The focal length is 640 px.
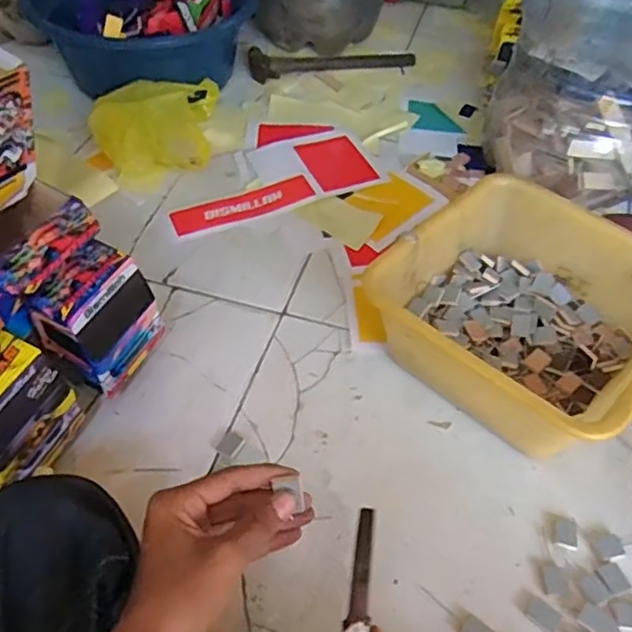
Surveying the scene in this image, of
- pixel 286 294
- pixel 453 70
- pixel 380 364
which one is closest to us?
pixel 380 364

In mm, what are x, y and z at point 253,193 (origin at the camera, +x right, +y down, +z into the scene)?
(-85, -166, 868)

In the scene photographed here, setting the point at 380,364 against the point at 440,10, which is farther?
the point at 440,10

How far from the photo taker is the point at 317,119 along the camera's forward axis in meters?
0.99

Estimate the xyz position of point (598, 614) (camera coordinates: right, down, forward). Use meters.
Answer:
(0.234, 0.247, 0.527)

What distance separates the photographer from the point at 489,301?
0.71m

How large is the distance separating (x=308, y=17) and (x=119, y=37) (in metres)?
0.33

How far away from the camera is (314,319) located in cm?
73.7

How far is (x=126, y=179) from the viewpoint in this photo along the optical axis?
2.835ft

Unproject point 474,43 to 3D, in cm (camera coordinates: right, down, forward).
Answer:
(29.2, -50.1, 117.2)

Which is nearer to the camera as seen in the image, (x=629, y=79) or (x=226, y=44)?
(x=629, y=79)

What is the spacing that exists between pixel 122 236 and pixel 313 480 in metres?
0.41

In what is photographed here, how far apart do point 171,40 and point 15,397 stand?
2.028 ft

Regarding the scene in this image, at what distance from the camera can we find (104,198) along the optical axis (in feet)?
2.77

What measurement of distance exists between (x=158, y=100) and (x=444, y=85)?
1.630 feet

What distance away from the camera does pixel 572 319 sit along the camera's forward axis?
2.325 feet

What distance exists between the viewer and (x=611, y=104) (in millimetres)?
738

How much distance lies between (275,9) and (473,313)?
0.67 metres

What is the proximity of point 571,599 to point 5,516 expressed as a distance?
45.2cm

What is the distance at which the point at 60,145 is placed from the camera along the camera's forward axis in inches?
35.70

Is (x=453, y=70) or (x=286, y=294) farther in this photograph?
(x=453, y=70)

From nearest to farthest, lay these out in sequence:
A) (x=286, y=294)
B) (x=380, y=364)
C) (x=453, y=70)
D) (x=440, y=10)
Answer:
(x=380, y=364) → (x=286, y=294) → (x=453, y=70) → (x=440, y=10)

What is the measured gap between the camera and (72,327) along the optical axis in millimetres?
570
